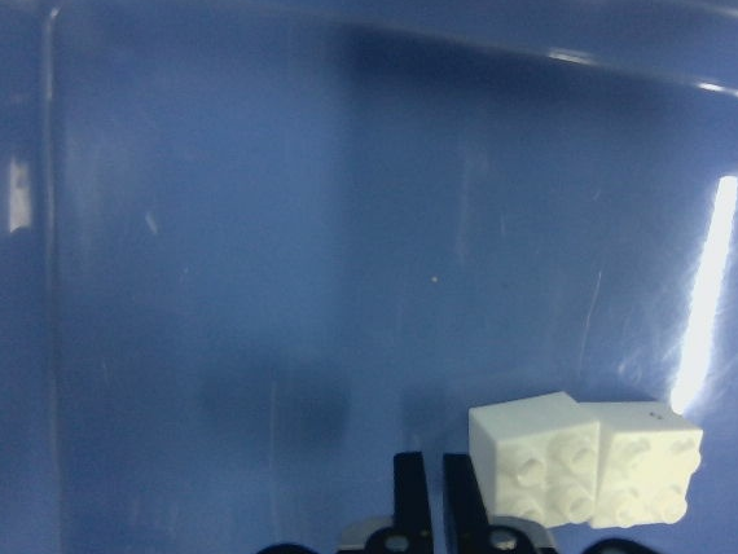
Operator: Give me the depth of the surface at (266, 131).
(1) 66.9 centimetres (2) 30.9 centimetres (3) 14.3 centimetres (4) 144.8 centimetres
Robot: 3
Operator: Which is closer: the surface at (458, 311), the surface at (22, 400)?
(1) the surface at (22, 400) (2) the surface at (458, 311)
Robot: 1
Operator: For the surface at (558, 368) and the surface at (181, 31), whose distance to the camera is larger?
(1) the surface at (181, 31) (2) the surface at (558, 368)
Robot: 2
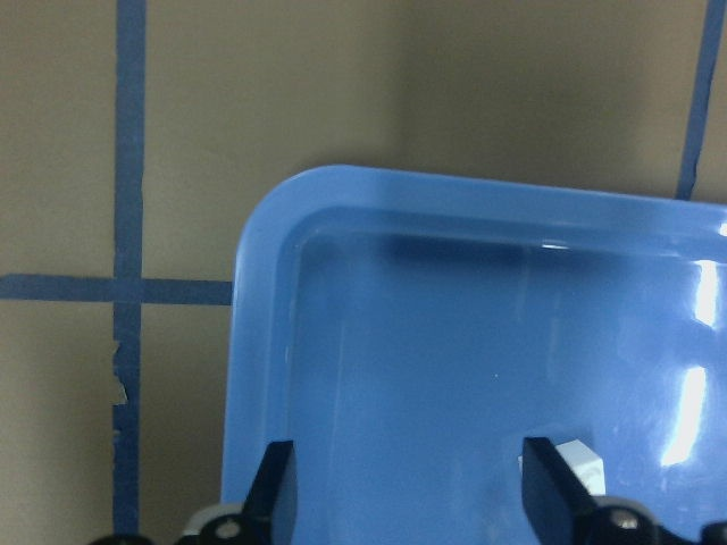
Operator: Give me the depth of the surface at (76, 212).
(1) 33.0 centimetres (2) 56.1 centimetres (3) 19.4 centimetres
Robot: 3
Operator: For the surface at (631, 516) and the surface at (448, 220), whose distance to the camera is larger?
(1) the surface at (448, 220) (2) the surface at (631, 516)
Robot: 1
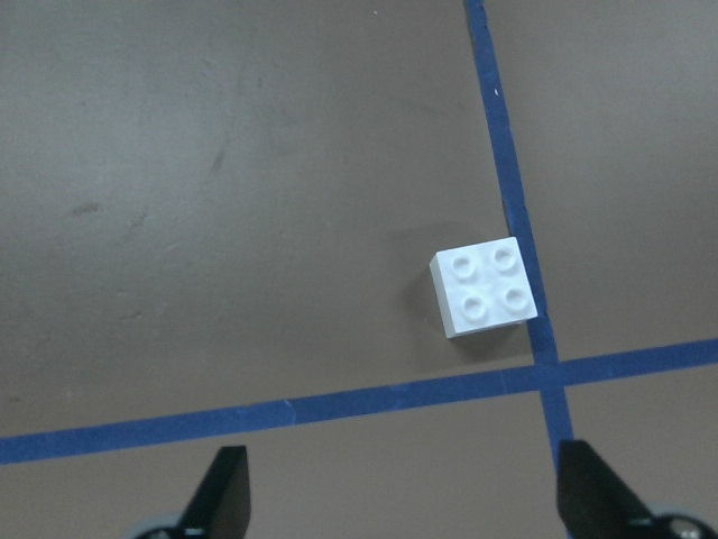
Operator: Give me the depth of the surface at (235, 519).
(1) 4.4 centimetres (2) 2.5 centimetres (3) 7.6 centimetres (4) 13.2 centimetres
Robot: 4
